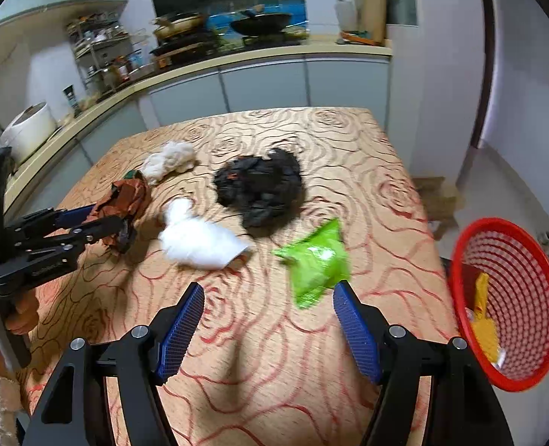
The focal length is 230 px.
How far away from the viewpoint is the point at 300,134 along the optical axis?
0.35 m

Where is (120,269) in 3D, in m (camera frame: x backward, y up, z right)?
(-0.210, -0.050, -0.168)

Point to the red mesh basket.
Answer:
(505, 301)

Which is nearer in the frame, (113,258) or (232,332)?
(232,332)

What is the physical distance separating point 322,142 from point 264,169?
0.18 metres

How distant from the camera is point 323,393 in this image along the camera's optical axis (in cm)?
11.8

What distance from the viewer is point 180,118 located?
972 millimetres

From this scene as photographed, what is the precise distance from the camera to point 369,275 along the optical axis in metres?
0.17

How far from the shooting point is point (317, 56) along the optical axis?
2.540 feet

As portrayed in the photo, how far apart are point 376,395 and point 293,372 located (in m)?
0.06

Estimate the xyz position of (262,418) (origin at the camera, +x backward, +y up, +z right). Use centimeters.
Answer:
(-11.0, -12.5, -0.7)

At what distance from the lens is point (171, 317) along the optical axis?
0.272ft

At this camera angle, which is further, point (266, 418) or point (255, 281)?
point (255, 281)

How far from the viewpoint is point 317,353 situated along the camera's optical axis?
138 mm

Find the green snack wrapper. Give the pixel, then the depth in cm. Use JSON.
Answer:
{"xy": [318, 267], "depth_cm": 16.3}

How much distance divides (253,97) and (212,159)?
0.74 meters

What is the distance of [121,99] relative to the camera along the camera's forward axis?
2.454 ft

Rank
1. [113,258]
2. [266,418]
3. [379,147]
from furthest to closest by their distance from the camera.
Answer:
[379,147]
[113,258]
[266,418]

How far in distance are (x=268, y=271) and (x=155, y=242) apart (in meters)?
0.13
